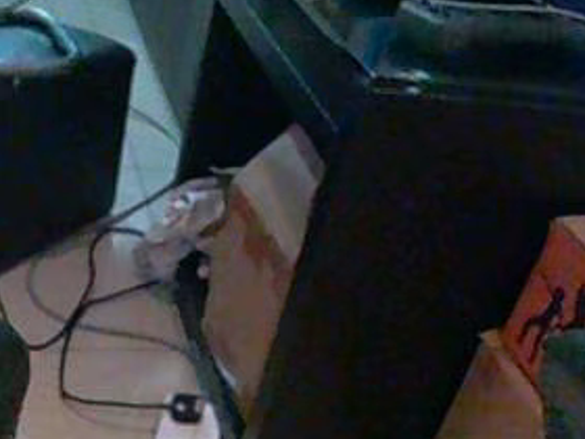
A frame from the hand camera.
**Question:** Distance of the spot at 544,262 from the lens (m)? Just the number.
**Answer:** 0.815

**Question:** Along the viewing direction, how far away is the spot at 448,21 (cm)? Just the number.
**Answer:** 77.6

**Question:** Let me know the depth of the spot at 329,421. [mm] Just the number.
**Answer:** 923

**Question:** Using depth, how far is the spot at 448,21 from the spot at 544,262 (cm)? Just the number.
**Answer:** 23.5

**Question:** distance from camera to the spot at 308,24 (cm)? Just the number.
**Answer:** 83.0

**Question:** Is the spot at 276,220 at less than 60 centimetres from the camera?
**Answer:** no

